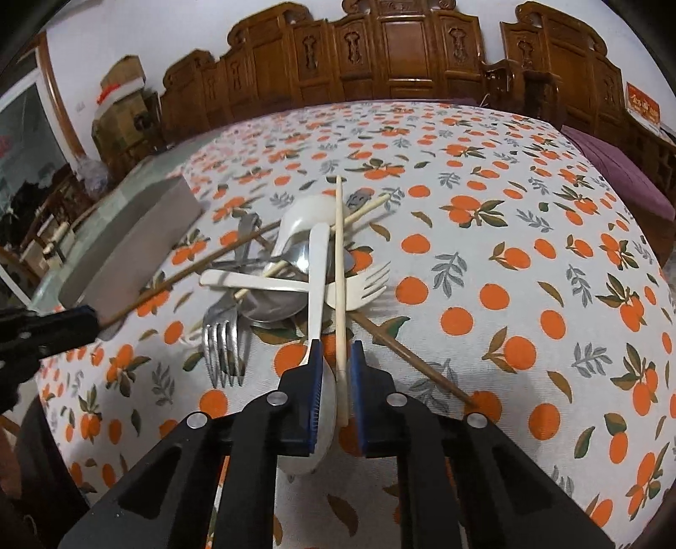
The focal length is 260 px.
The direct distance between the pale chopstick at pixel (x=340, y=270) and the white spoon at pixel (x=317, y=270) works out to 1.4 cm.
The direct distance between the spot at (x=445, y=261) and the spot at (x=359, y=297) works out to 6.9 cm.
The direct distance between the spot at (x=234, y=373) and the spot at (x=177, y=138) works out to 206.2 cm.
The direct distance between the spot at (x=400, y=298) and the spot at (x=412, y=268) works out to 2.6 cm.
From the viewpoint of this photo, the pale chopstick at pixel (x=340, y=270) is 15.8 cm away.
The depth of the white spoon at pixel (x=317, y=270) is 15.9 cm.
